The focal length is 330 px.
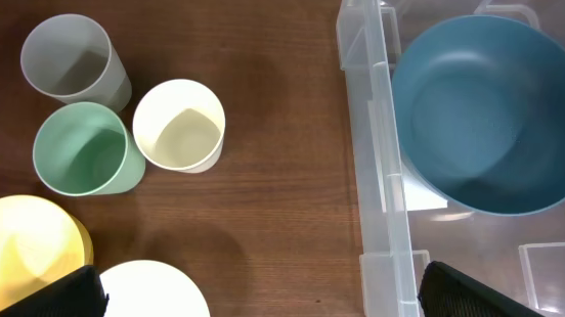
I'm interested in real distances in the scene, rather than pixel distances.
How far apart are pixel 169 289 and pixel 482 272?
320mm

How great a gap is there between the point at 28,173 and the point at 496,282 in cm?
50.4

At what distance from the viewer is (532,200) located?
13.11 inches

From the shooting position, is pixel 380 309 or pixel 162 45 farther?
pixel 162 45

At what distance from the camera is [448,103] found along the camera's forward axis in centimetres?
38.8

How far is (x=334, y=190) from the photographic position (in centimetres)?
35.8

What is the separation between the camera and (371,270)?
1.054 feet

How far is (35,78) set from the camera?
27.7 centimetres

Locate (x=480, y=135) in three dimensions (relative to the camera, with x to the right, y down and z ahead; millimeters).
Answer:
(222, -26, 382)

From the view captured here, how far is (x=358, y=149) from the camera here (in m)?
0.36

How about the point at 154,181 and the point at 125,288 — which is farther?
the point at 154,181

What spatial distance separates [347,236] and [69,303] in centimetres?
30.2

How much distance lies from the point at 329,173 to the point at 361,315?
0.485ft

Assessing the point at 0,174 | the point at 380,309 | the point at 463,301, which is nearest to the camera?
the point at 463,301

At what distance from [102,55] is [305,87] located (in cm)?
21.7

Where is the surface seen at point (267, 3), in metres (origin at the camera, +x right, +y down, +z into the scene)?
(-0.018, -0.186, 0.400)

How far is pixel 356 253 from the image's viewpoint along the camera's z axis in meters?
0.35

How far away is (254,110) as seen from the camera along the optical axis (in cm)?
36.9

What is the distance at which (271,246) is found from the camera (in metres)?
0.34

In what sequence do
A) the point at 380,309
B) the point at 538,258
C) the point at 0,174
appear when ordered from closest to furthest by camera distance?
the point at 380,309
the point at 0,174
the point at 538,258

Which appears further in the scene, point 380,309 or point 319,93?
point 319,93

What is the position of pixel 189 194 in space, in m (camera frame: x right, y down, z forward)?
(-0.097, 0.038, 0.344)

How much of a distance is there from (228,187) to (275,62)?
153 millimetres
